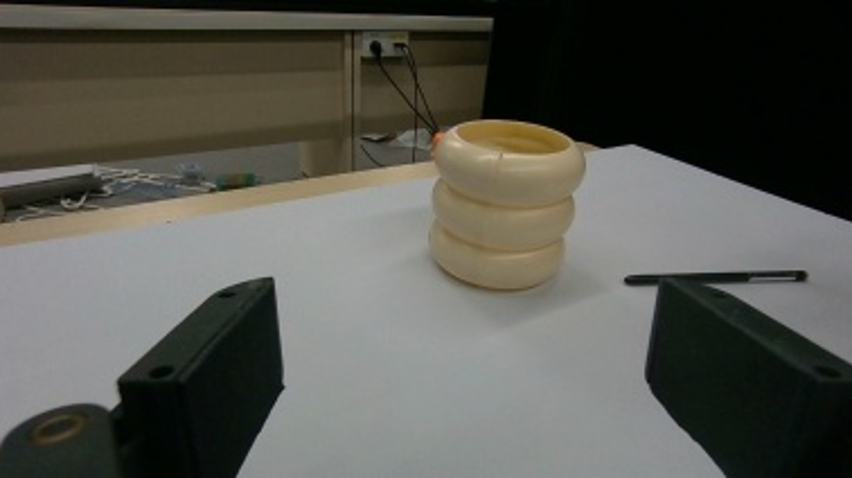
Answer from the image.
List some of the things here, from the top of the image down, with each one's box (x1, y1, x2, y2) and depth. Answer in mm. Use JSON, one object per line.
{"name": "white power outlet", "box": [361, 32, 410, 59], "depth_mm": 1561}
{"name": "cream ribbed cup", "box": [428, 119, 586, 289], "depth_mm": 298}
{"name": "black pen", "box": [624, 271, 807, 286], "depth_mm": 375}

